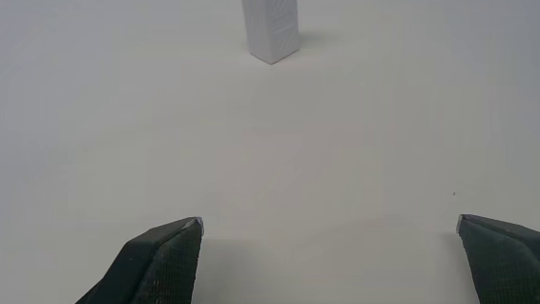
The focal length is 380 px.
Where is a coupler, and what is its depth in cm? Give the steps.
Pixel: (270, 17)
Edges: (245, 19), (297, 11)
Apparent size = sqrt((297 - 245)**2 + (19 - 11)**2) = 53 px
Real size ~ 2.3 cm
Depth = focal length * real size / apparent size = 380 * 2.3 / 53 = 16.5 cm
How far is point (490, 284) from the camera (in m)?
0.083
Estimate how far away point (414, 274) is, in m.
0.100
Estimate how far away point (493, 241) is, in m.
0.082
